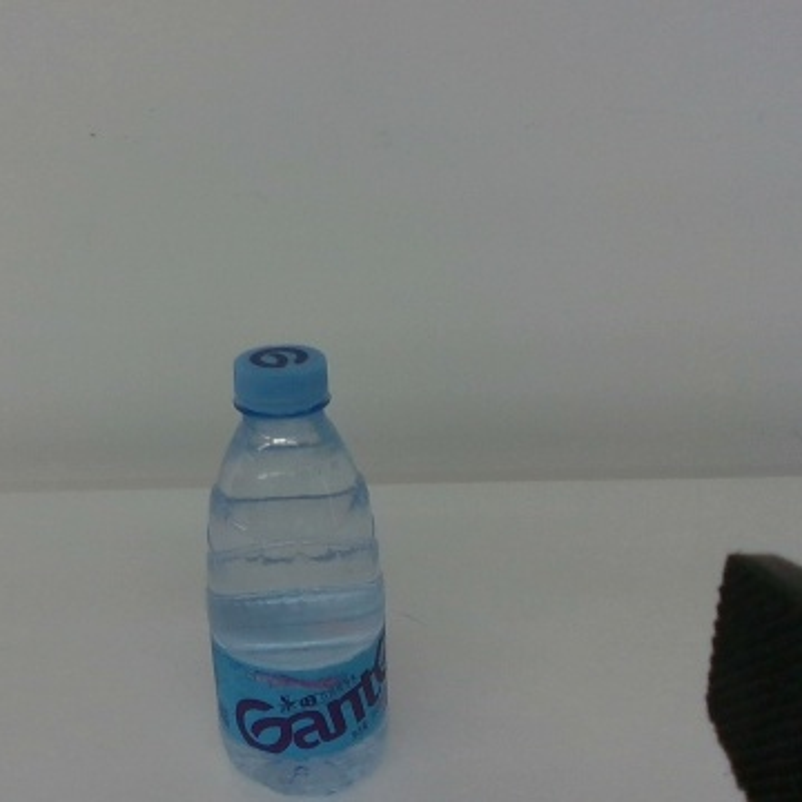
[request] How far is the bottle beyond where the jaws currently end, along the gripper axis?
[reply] The bottle is 19.4 cm ahead.
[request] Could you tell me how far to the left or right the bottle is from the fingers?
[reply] 1.0 cm left to line up with the bottle.
